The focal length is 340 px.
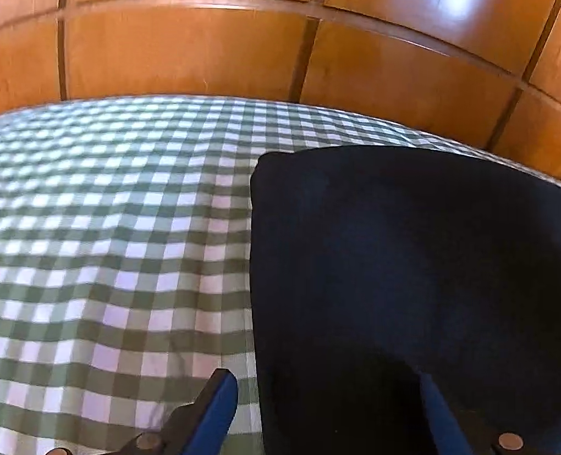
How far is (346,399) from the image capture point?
0.453ft

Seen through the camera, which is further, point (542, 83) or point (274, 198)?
point (542, 83)

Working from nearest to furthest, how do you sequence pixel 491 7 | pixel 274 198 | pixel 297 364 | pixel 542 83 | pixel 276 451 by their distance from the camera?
pixel 276 451, pixel 297 364, pixel 274 198, pixel 491 7, pixel 542 83

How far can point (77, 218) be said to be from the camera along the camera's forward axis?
244 millimetres

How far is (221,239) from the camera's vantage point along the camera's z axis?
0.780 ft

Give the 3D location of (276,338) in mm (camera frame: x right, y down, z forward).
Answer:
(-3, 55, 165)

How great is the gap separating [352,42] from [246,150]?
10.44 inches

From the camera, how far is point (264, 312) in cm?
17.8

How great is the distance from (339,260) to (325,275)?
14mm

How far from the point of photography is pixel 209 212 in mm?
261

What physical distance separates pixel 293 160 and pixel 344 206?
0.227ft

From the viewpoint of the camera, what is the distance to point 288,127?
418mm

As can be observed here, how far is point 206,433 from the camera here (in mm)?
82

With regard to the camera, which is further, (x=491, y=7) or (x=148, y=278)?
(x=491, y=7)

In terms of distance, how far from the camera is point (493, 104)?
1.671 feet

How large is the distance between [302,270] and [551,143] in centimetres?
69.2

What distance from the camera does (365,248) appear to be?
20.6 cm

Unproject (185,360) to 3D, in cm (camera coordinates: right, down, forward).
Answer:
(-5.1, 6.7, 16.3)

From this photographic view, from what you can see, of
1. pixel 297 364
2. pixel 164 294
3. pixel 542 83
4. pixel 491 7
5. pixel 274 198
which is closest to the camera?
pixel 297 364

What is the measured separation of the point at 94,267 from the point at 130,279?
0.032m

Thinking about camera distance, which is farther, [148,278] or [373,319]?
[148,278]

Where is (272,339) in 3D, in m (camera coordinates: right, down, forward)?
(-0.005, 0.056, 0.165)
